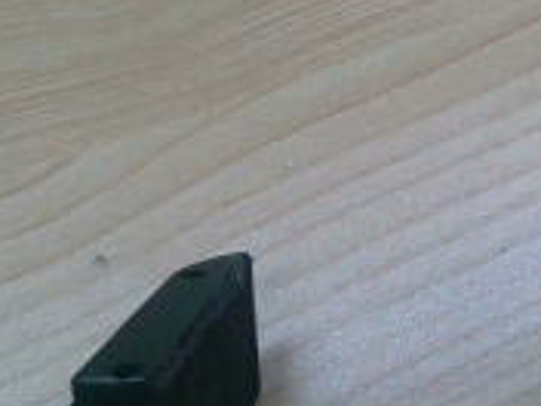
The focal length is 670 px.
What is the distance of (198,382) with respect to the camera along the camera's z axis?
0.240ft

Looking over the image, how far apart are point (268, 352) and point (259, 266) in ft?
0.055

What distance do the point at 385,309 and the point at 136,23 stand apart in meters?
0.091

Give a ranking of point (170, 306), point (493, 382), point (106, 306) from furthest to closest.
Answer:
point (106, 306)
point (493, 382)
point (170, 306)

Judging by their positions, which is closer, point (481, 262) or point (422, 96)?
point (481, 262)

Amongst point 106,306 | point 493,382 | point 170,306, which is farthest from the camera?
point 106,306

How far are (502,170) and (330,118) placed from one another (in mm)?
36

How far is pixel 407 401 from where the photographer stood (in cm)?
10.3

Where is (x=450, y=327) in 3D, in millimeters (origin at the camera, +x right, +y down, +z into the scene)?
(30, 21, 109)

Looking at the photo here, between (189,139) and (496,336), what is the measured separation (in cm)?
7.2

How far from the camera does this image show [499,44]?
0.468 feet

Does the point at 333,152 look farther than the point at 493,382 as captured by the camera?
Yes

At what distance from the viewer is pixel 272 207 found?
0.128 metres

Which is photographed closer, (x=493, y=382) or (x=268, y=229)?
(x=493, y=382)

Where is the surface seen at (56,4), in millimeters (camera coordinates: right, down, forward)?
(-47, -45, 170)

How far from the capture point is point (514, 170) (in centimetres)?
12.4

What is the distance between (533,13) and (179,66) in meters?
0.079

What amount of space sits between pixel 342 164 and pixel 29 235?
0.059 metres

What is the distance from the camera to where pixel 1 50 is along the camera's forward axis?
163 millimetres

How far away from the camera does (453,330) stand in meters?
0.109

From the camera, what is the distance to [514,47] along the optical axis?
0.142 meters

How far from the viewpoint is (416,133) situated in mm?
133

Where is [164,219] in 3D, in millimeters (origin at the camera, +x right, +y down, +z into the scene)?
(-19, 3, 131)
